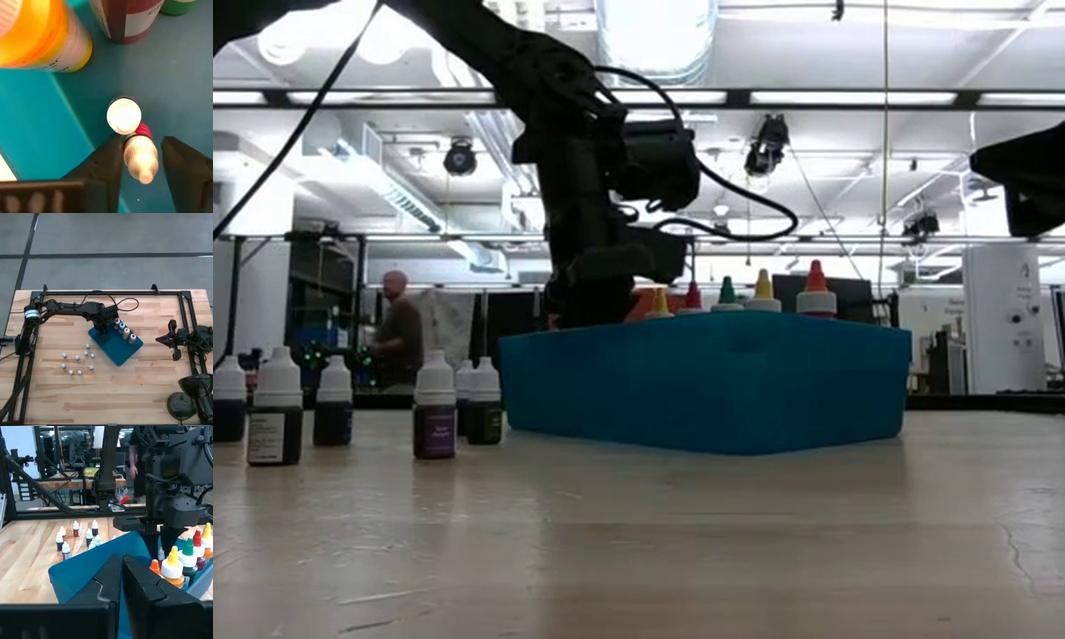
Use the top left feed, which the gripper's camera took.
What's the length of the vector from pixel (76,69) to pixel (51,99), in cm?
2.4 centimeters.

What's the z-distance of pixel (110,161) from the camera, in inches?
2.8 inches.

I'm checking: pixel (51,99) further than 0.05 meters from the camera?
Yes.

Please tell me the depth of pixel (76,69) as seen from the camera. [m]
0.122 meters.

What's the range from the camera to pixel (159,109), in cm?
12.9 centimeters.

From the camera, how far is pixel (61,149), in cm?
9.9 centimeters.

